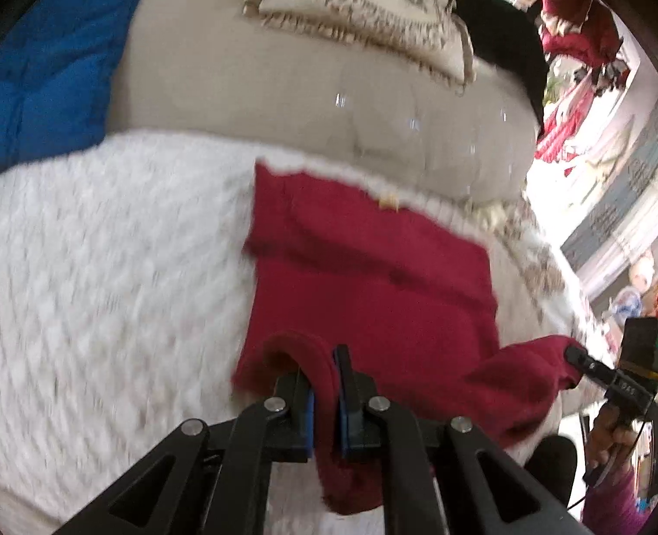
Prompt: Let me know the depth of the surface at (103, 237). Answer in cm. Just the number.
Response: 22.1

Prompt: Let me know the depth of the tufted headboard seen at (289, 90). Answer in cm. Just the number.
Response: 40.6

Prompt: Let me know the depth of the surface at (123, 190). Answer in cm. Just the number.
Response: 26.9

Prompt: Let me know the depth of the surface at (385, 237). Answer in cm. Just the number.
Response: 34.1

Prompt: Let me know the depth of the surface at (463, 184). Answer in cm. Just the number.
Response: 59.5

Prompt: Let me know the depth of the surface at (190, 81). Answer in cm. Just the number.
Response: 35.9

